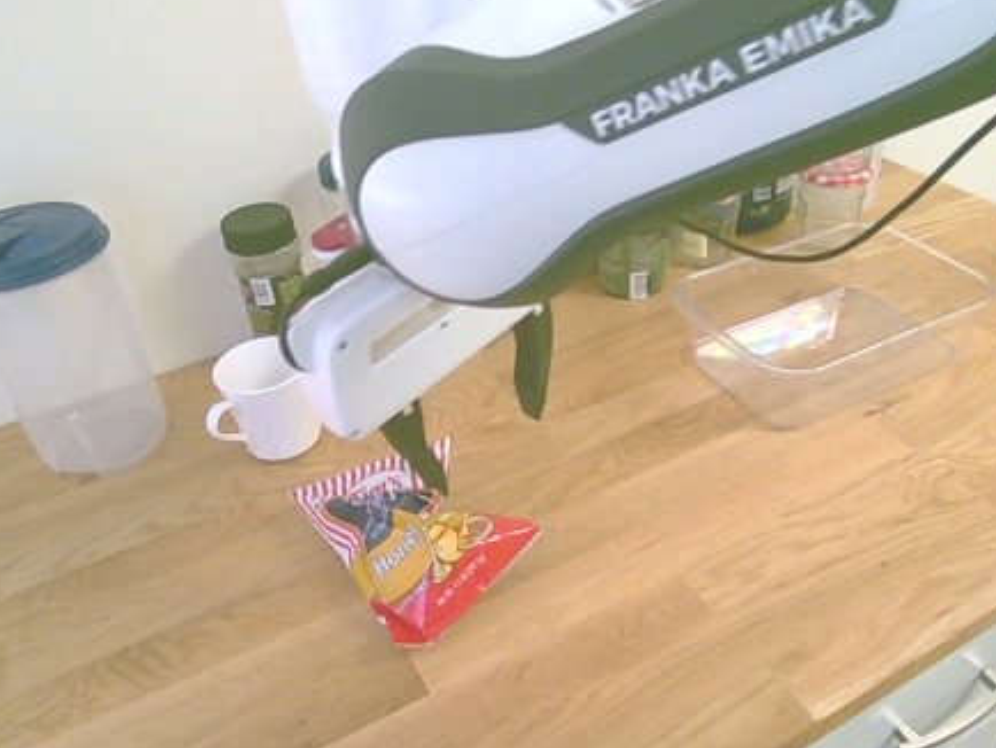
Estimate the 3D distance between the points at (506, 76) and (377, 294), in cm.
19.5
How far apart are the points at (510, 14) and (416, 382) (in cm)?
22.6
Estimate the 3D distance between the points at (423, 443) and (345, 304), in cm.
11.7
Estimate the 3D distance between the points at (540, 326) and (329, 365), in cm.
16.1
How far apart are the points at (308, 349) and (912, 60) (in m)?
0.308
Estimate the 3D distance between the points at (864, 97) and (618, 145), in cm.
7.1
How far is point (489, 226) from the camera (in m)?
0.302
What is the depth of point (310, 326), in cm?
44.8
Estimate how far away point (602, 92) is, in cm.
26.8
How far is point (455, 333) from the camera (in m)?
0.506
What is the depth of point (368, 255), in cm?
45.4
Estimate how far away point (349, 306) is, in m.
0.453
